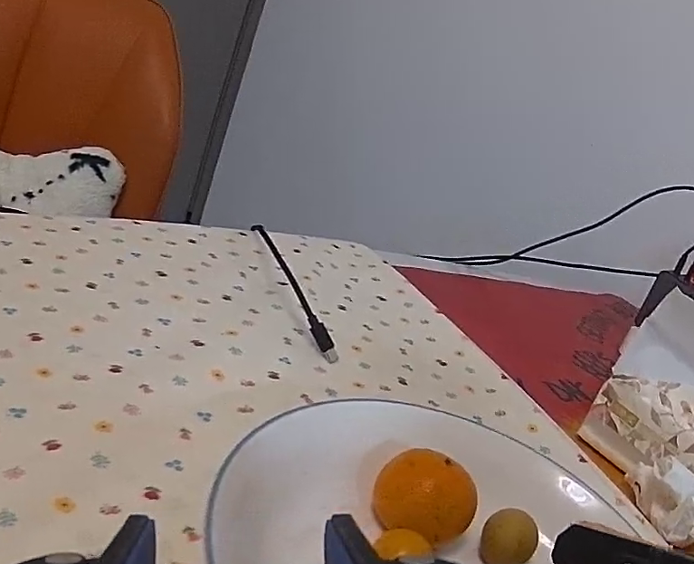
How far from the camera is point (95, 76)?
2.530 ft

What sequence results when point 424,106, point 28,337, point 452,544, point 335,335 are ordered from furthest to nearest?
1. point 424,106
2. point 335,335
3. point 28,337
4. point 452,544

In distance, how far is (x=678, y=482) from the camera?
0.351 meters

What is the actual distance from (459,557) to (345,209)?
3.851 ft

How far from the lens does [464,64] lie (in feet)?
3.829

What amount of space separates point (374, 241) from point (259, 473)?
3.660 feet

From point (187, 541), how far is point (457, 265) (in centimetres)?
51.3

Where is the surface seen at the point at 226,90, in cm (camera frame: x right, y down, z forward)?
(-31.3, -52.6, 176.9)

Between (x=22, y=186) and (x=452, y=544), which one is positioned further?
(x=22, y=186)

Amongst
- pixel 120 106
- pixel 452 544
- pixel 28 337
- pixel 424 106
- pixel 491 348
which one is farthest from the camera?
pixel 424 106

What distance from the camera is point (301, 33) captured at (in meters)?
1.553

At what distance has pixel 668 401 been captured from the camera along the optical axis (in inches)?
15.76

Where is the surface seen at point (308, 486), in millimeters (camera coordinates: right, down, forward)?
(-14, 80, 256)

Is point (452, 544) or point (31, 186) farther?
point (31, 186)

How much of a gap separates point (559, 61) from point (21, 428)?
99.2cm

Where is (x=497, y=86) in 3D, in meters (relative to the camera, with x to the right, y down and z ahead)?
(0.264, -0.338, 1.110)

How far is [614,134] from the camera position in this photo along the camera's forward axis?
0.933 meters

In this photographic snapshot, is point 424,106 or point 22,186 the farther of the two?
point 424,106

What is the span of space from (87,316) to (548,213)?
82.9 cm

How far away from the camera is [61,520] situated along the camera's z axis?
21.4 centimetres

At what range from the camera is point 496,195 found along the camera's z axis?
1.112 metres

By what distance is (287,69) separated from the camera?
5.231 ft

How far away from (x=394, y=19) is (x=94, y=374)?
1.184 metres
